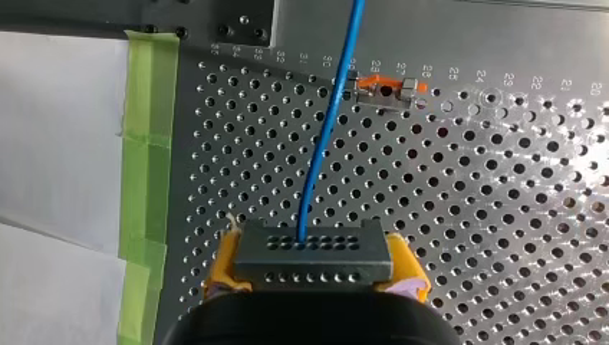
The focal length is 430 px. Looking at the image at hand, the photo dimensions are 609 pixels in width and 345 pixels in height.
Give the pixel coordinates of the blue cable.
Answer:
(326, 130)

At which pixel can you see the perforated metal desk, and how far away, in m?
(504, 216), 0.343 m

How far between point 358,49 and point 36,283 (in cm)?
41.5

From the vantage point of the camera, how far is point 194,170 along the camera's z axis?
1.308 ft

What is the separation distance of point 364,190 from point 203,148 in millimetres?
150

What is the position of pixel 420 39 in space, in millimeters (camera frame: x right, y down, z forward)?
(88, -113, 337)

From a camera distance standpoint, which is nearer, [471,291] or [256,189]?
[471,291]

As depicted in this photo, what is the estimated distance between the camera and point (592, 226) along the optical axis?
329mm

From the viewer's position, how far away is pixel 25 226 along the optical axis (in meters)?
0.46

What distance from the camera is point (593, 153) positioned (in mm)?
321

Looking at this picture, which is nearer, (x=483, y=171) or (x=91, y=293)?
(x=483, y=171)

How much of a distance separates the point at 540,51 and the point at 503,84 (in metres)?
0.03

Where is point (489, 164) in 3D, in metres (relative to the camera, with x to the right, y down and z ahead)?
(0.144, -0.016, 0.341)

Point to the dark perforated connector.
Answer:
[313, 252]

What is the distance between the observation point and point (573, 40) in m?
0.31

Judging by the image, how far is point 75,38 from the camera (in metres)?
0.41

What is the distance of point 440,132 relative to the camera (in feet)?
1.14

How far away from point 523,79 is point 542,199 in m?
0.09

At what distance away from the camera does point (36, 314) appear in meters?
0.48

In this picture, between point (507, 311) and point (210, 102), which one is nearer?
point (507, 311)
